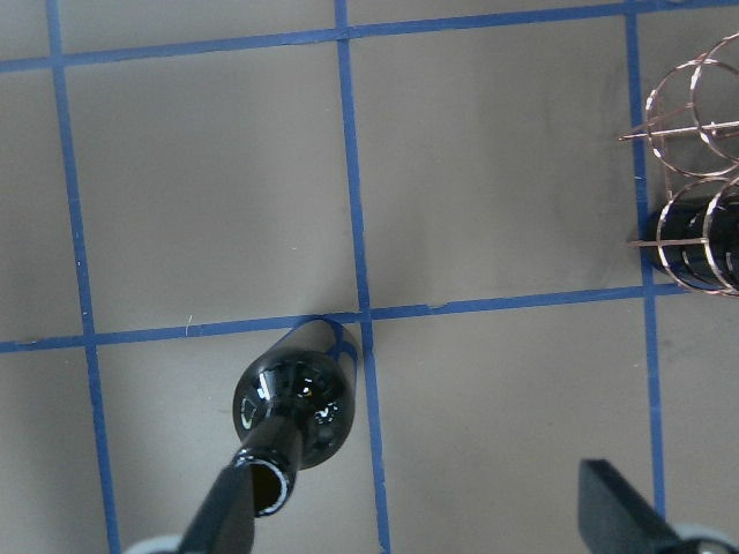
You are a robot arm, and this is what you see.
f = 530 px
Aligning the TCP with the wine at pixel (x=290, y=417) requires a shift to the left.
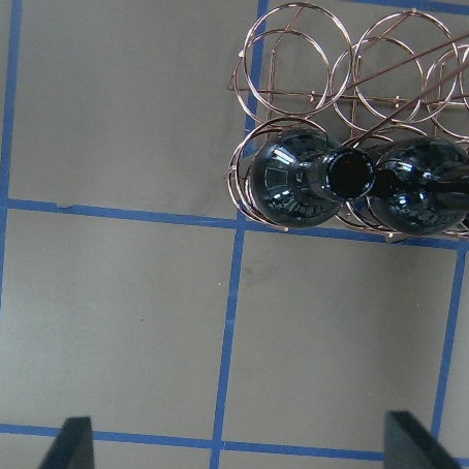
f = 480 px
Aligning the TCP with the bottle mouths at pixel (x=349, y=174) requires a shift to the right.
